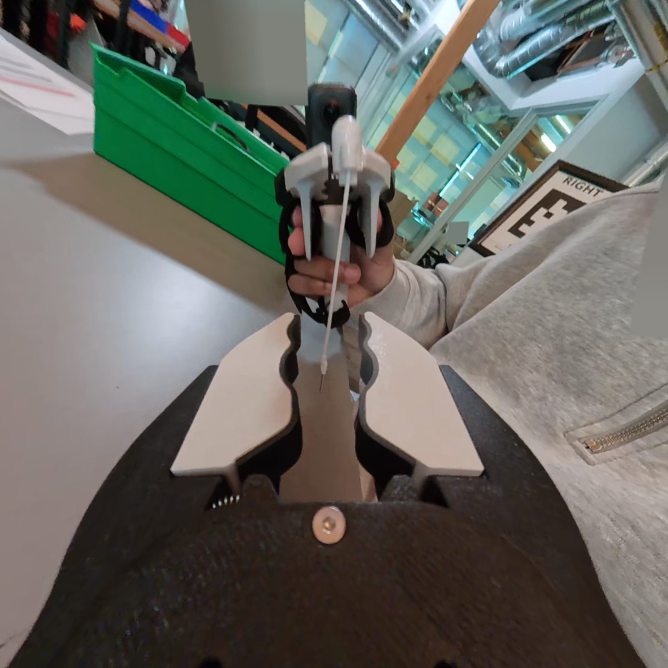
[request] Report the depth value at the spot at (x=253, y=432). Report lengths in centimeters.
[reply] Somewhere near 7.1cm.
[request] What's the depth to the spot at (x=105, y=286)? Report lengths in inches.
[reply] I'd say 8.2in.
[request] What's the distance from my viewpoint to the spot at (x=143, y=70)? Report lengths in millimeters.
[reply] Around 361mm.
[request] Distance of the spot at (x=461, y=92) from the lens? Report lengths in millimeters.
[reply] I'd say 4502mm.
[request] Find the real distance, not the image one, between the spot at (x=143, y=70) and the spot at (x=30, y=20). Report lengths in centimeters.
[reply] I'd say 316.8cm.
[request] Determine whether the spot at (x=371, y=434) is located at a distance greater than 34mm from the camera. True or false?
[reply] true
